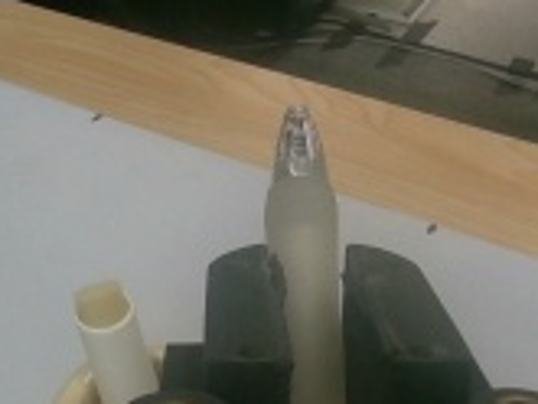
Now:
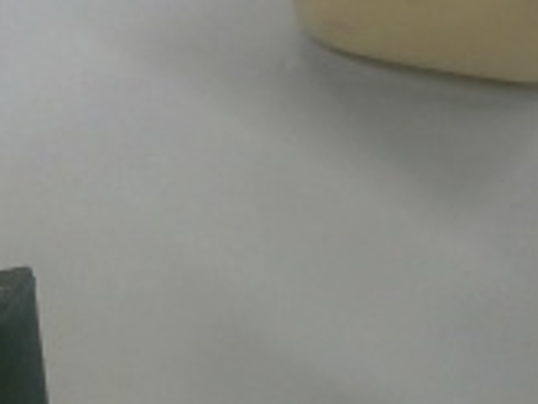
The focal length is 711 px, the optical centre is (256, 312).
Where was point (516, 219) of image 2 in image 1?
out of view
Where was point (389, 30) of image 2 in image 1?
out of view
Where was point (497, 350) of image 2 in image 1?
out of view
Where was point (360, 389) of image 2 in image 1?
out of view
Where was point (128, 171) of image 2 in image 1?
out of view
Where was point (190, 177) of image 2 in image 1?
out of view
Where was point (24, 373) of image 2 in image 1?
on the gripper
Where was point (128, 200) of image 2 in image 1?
out of view
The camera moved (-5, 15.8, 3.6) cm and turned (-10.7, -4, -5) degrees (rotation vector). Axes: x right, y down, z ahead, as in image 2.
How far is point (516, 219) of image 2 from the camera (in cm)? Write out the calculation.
Same point in image 1: out of view, so can't triangulate
Depth ≈ 16.6 cm
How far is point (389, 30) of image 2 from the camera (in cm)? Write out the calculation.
Same point in image 1: out of view, so can't triangulate
Depth ≈ 17.1 cm
